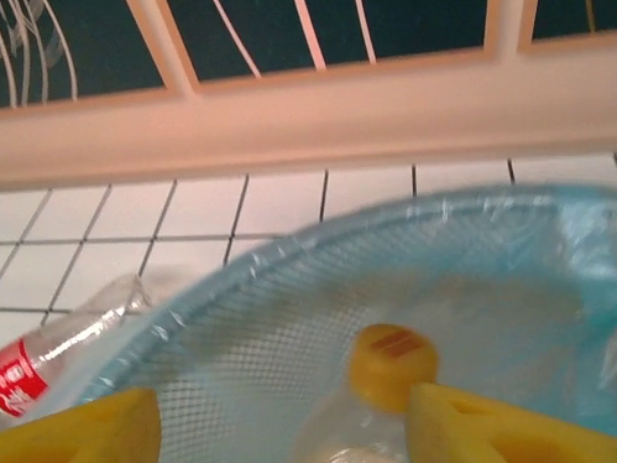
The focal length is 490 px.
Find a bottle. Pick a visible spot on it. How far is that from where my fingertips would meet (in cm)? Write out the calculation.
Where the fingertips would meet: at (281, 412), depth ≈ 9.3 cm
Bottle: at (0, 388), depth ≈ 43.4 cm
Ahead = object depth - fingertip depth = 43.4 - 9.3 = 34.1 cm
Right of the fingertips ≈ -24.4 cm
Down from the fingertips ≈ 10.5 cm
Distance = √(ahead² + right² + down²) = √(34.1² + (-24.4)² + 10.5²) = 43.2 cm
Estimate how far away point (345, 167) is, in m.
0.580
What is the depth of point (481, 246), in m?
0.150
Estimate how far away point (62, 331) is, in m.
0.484
